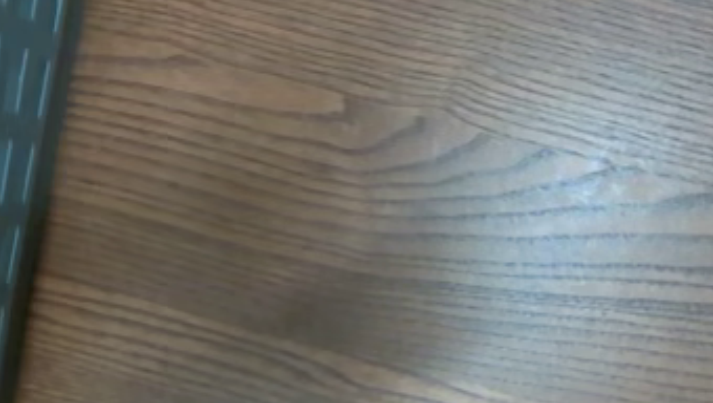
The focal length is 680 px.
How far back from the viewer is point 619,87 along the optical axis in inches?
12.83

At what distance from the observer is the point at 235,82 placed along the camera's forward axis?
13.33 inches

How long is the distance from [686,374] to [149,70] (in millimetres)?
301

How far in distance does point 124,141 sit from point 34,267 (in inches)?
3.10

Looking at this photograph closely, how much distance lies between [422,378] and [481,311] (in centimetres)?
4.4

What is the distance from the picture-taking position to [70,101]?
1.129ft

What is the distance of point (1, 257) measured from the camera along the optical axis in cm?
29.2

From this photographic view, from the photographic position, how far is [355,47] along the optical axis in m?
0.335

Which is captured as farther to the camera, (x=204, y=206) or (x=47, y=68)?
(x=204, y=206)

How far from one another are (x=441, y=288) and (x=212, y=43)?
0.535 feet

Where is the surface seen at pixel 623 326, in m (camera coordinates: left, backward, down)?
(-0.130, -0.324, 0.061)

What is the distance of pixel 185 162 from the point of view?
0.340 metres

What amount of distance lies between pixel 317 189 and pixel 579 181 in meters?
0.126

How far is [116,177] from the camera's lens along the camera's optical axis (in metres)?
0.342

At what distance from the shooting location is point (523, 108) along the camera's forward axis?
0.329 meters

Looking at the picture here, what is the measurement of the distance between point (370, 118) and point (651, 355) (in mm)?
179

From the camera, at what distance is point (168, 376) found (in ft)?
1.111

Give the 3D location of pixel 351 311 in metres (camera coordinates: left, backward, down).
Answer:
(0.002, -0.333, 0.055)

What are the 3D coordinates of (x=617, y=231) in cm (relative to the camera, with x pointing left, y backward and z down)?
(-12.6, -32.5, 1.5)

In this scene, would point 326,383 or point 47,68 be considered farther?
point 326,383
